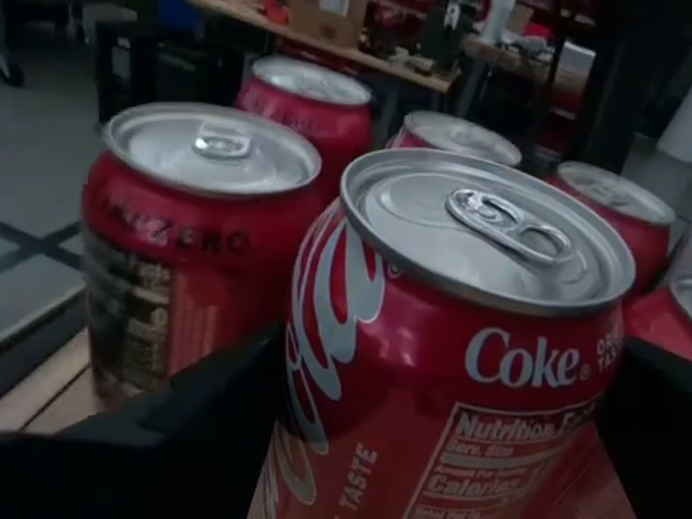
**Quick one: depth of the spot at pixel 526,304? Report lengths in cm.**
Approx. 6.8 centimeters

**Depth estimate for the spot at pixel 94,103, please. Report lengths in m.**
Approx. 2.831 meters

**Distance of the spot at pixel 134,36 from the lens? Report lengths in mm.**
Approx. 2379 millimeters

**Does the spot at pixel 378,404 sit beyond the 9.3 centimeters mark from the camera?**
Nope

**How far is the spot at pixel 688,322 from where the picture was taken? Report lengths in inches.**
Approx. 4.4 inches

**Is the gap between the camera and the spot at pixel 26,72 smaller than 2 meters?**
Nope

